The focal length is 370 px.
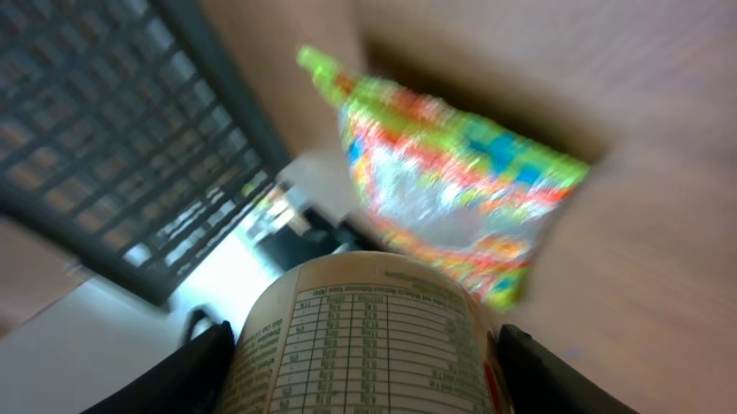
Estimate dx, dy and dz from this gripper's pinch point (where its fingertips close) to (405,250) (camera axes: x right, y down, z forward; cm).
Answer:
(2.7, -0.5, 15.2)

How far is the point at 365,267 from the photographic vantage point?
0.084 meters

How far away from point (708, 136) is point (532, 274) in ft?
0.452

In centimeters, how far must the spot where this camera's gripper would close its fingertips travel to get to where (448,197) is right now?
9.8

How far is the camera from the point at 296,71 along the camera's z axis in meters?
0.296

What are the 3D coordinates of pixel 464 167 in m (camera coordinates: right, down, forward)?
(0.042, -0.016, 0.158)

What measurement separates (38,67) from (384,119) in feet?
1.114

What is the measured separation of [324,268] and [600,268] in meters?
0.144

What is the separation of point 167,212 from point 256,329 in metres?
0.433

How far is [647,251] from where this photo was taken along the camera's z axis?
0.460ft

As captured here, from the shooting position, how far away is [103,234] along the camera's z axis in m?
0.412

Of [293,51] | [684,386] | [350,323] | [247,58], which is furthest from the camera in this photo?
[247,58]

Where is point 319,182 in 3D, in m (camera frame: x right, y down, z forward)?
(-0.061, -0.031, 0.505)

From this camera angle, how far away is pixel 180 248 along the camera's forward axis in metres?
0.490

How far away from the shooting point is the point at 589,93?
0.116 meters

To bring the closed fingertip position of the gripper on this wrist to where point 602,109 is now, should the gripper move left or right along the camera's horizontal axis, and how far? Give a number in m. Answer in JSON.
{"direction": "right", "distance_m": 0.074}

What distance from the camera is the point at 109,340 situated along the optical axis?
33.67 inches

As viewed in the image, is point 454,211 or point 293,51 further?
point 293,51

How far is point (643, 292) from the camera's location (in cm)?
15.7

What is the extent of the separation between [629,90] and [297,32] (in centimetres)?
20.1

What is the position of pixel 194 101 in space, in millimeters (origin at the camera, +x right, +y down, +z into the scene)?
(-195, -118, 423)

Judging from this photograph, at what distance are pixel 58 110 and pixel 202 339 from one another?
1.243 ft

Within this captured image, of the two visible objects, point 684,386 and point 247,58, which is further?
point 247,58

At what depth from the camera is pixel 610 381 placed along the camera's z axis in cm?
23.8

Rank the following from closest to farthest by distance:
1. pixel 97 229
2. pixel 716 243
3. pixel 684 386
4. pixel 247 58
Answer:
pixel 716 243
pixel 684 386
pixel 247 58
pixel 97 229

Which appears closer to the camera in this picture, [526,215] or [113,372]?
[526,215]

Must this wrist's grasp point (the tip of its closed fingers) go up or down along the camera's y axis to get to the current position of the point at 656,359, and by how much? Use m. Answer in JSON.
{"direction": "down", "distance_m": 0.041}
